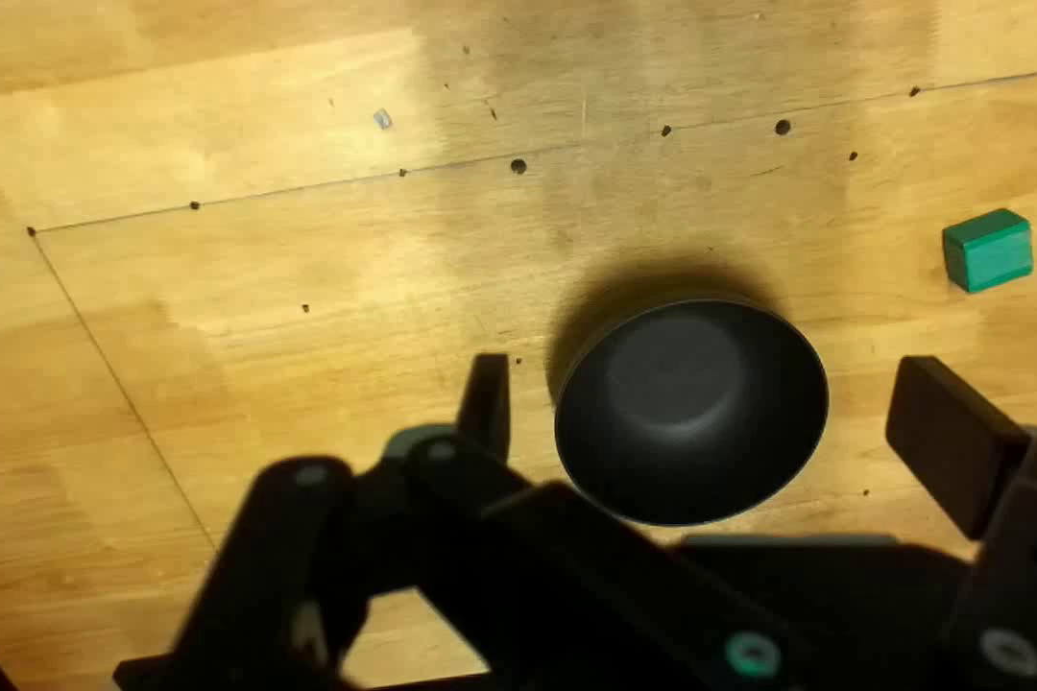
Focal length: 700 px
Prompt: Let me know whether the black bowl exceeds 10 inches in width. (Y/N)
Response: N

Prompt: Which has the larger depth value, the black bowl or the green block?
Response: the black bowl

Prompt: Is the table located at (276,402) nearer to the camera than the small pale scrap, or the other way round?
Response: the small pale scrap

